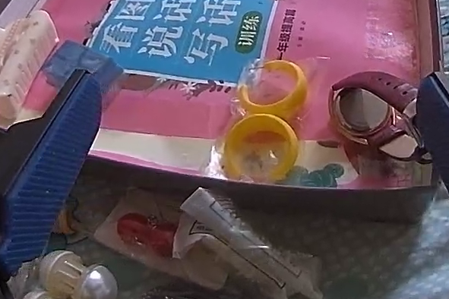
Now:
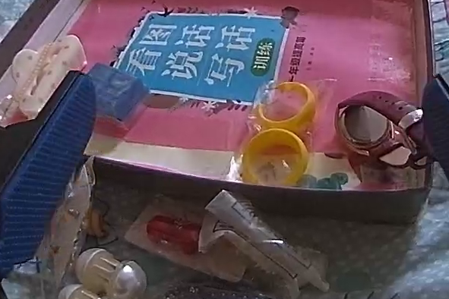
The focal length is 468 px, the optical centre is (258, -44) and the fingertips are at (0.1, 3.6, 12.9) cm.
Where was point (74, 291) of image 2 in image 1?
[37, 298]
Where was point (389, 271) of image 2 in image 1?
[390, 277]
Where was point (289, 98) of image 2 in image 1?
[277, 78]
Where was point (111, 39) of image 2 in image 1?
[85, 14]
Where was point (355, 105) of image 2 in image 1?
[350, 87]
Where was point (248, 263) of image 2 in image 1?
[230, 270]
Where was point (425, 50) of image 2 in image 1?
[430, 25]
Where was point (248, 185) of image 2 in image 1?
[231, 181]
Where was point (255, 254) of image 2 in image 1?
[238, 260]
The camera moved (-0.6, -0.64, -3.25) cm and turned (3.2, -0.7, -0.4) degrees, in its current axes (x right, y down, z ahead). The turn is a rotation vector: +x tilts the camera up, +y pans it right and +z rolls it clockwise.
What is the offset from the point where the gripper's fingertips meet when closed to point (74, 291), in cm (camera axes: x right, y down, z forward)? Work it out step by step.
Match in image 1: (37, 298)
Lens distortion: too large to triangulate
Estimated depth ≈ 17.0 cm
Right of the camera ≈ -8.9 cm
Down from the camera ≈ 16.2 cm
Offset = (right, down, depth) - fingertips = (-8.9, 16.2, 17.0) - (0.1, 3.6, 12.9) = (-9.0, 12.6, 4.1) cm
Between the fingers? no
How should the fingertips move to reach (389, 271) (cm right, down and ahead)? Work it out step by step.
Match in image 1: (390, 277)
Lens distortion: large, but it has little effect on this depth
Without the rotation = (390, 277) rotated by (-3.2, 0.7, 0.4) degrees = (399, 319)
Parallax in y = 319 - 271 = 48 px
Pixels from centre = 319 - (-44) = 363 px
Depth = (focal length · move down - pixels from centre · move ahead) / parallax = (468 · (-0.64) - 363 · (-3.25)) / 48 = (-299.52 - (-1179.75)) / 48 = 880.23 / 48 = 18.3 cm
Right of the camera ≈ 6.4 cm
Down from the camera ≈ 15.3 cm
Offset = (right, down, depth) - fingertips = (6.4, 15.3, 18.3) - (0.1, 3.6, 12.9) = (6.3, 11.7, 5.4) cm
Between the fingers? no
